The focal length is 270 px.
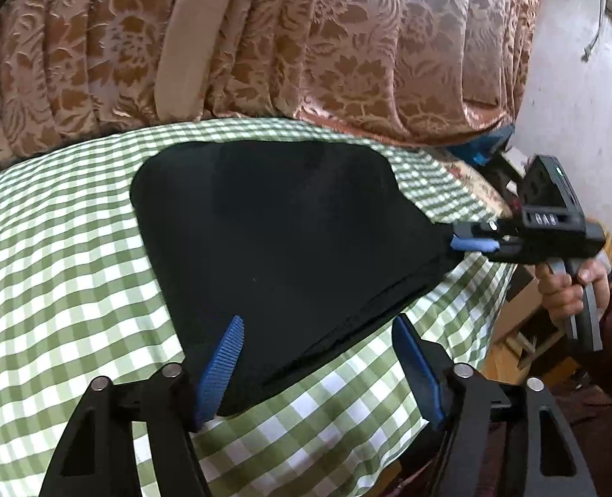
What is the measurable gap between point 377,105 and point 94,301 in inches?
25.21

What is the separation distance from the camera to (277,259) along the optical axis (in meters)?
0.221

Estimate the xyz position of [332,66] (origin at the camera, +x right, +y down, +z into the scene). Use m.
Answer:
(0.051, -0.389, 0.476)

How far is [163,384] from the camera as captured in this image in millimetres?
67

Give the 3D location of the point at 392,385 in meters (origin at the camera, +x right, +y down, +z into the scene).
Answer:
(0.067, 0.107, 0.182)

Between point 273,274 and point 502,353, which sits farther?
point 502,353

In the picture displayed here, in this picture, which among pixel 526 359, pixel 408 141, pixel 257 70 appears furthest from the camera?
pixel 526 359

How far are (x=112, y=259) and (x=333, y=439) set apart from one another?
22.9 cm

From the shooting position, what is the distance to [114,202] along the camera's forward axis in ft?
0.793

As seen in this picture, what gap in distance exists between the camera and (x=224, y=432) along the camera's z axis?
0.425 ft

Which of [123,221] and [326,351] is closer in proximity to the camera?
[326,351]

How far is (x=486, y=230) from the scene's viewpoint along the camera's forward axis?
227 mm

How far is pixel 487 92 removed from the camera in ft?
1.894

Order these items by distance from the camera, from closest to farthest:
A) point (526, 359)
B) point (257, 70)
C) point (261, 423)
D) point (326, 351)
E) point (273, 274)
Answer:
1. point (261, 423)
2. point (326, 351)
3. point (273, 274)
4. point (257, 70)
5. point (526, 359)

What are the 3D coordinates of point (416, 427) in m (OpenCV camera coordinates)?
(0.090, 0.148, 0.172)

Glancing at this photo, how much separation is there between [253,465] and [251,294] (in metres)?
0.122

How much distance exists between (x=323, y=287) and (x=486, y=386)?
161mm

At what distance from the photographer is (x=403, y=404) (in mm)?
173

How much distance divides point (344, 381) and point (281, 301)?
7.6 centimetres

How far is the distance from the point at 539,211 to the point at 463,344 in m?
0.159

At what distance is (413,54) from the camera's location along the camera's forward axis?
1.493ft

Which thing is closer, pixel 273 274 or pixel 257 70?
pixel 273 274

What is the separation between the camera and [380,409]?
0.166 m
